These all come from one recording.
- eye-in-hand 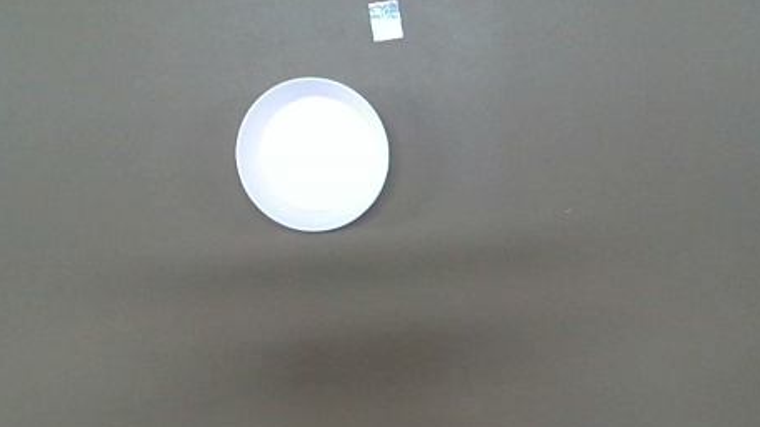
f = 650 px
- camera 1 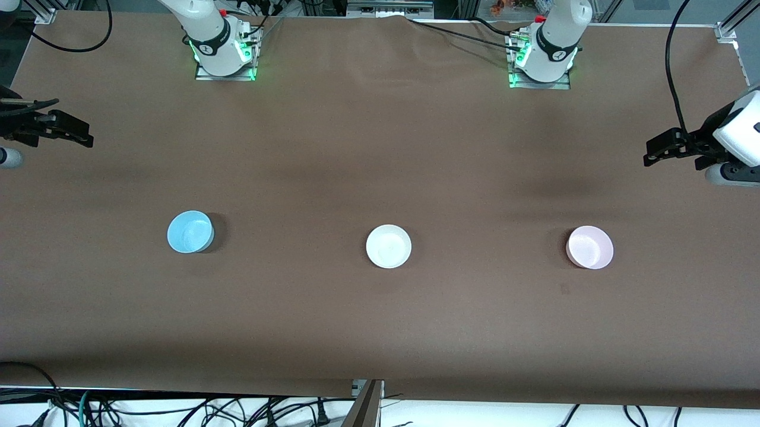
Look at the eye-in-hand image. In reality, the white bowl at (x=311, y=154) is 12.4 cm wide.
